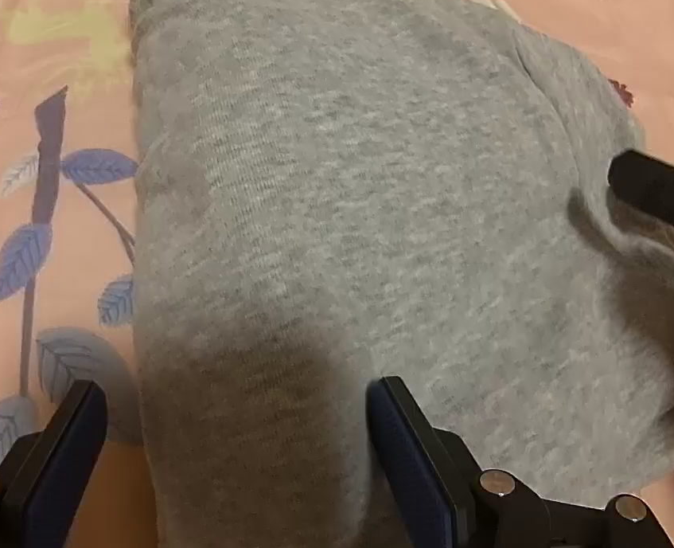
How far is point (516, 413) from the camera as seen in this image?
0.438 feet

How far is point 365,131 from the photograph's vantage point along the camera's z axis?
130mm

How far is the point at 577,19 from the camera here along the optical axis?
34.2cm

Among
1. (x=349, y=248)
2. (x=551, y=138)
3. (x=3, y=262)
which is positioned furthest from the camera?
(x=551, y=138)

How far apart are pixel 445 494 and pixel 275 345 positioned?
0.153 feet

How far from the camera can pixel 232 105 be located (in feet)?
0.384

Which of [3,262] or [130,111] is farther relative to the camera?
[130,111]

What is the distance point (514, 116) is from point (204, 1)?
4.47 inches

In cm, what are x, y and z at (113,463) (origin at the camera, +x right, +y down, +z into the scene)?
(-6.0, 5.4, 11.9)

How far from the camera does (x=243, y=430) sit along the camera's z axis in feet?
0.323

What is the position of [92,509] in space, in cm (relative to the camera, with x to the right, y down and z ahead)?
(-6.4, 6.6, 11.1)

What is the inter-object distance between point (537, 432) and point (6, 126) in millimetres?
229

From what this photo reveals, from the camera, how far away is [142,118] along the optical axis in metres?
0.127

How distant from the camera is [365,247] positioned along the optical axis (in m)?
0.121

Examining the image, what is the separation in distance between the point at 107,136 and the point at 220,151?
0.091 metres

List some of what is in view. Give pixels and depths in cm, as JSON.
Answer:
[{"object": "grey sweatshirt", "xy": [348, 209], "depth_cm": 12.1}]

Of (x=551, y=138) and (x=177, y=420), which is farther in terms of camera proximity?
(x=551, y=138)

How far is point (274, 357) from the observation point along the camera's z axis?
0.332 ft
